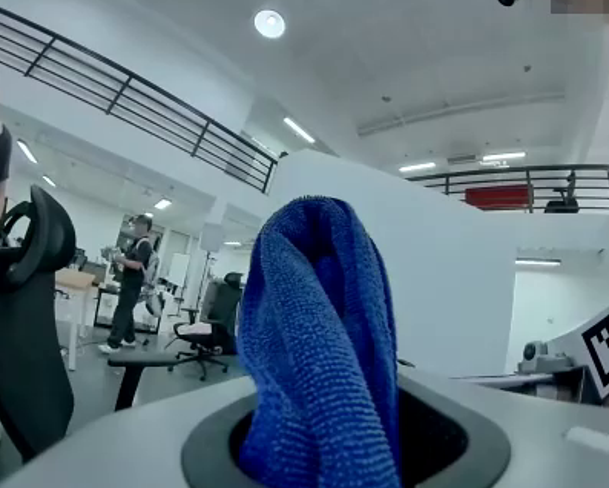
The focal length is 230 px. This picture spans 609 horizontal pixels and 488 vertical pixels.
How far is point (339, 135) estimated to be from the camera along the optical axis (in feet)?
20.783

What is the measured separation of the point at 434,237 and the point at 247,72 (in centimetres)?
476.2

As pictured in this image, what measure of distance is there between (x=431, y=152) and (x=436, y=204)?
5.467m

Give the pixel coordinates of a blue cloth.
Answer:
[325,376]

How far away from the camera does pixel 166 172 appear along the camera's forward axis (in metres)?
3.399

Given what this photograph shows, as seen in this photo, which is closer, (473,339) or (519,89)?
(473,339)

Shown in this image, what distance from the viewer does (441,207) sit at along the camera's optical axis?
213.7cm

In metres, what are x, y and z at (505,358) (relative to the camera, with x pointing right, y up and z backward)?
(1.638, -0.957, -1.353)

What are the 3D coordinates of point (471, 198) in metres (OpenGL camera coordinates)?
(2.779, 0.802, -3.249)

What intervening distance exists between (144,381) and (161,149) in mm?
3230

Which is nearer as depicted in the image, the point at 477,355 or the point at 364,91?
the point at 477,355

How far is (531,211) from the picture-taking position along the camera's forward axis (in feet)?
8.101

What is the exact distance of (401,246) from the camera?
2.341 meters

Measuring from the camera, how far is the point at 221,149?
13.197 ft

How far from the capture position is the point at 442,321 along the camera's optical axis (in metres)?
1.827

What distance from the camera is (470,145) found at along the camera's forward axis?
5.321 meters

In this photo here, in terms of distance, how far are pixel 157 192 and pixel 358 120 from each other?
222.88 inches

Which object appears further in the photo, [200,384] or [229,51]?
[229,51]
